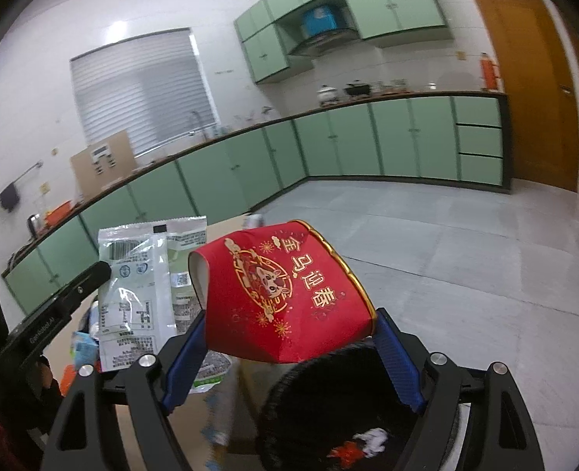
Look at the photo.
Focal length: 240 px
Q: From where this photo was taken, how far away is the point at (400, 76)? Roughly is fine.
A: 1.8 m
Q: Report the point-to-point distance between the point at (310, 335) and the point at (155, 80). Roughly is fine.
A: 2.7 m
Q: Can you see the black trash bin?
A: yes
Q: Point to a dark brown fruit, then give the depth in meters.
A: There isn't a dark brown fruit in this view.
